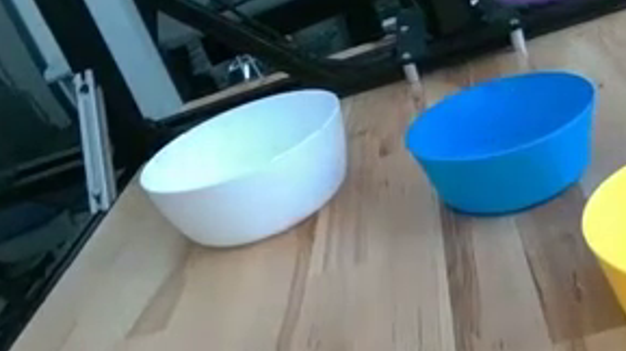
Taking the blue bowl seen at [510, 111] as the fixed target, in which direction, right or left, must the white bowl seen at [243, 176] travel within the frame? right
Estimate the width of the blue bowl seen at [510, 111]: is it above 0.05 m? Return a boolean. true
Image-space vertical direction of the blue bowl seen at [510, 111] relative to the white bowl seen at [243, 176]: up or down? up
